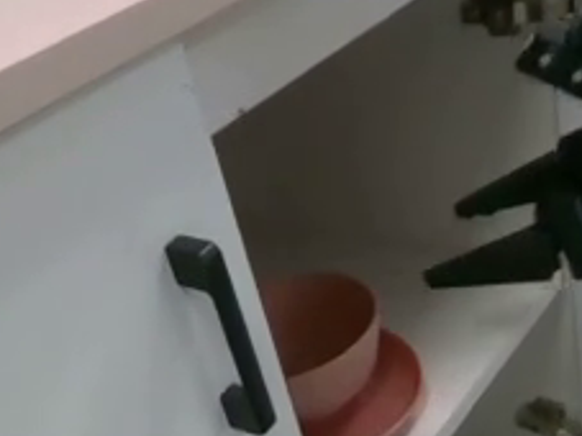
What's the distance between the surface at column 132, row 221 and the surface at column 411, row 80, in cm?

~46 cm

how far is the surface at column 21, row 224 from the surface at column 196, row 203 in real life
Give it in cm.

~9 cm

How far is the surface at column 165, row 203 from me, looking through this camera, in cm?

~35 cm

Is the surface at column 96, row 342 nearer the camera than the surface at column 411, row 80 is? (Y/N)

Y

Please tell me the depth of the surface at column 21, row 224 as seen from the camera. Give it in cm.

~29 cm

